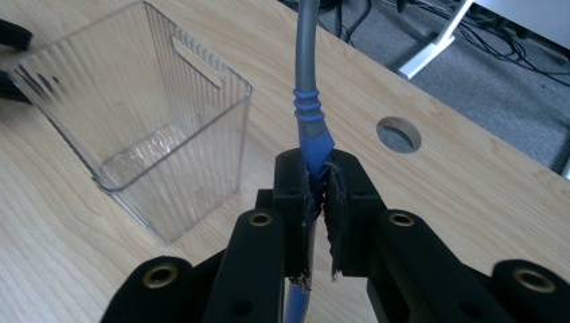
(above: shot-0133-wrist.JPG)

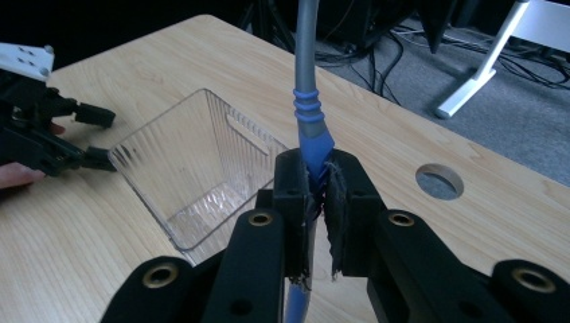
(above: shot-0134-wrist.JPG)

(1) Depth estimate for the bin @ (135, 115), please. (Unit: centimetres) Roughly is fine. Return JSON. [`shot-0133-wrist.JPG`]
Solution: {"result_cm": 25}
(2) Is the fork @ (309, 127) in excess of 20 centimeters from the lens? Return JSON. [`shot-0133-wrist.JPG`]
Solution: {"result": false}
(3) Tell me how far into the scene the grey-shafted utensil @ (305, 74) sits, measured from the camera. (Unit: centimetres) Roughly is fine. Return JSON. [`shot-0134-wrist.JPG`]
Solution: {"result_cm": 9}
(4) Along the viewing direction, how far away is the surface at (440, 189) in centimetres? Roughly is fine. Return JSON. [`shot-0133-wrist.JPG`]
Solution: {"result_cm": 28}
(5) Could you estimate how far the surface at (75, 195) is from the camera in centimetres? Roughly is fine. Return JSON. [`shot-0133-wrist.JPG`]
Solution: {"result_cm": 23}
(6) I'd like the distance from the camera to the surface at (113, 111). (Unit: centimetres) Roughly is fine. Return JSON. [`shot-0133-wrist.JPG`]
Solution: {"result_cm": 23}
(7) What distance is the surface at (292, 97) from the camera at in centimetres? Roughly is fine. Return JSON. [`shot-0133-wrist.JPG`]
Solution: {"result_cm": 32}
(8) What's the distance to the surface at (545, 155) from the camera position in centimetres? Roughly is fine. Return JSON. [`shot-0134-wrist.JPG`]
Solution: {"result_cm": 113}
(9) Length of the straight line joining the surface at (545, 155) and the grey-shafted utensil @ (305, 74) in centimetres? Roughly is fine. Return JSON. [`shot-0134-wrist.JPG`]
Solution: {"result_cm": 144}
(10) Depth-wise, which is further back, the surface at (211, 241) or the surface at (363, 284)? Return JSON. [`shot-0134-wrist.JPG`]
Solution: {"result": "surface at (363, 284)"}
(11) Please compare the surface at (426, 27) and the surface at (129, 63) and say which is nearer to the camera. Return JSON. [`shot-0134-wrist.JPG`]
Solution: {"result": "surface at (129, 63)"}
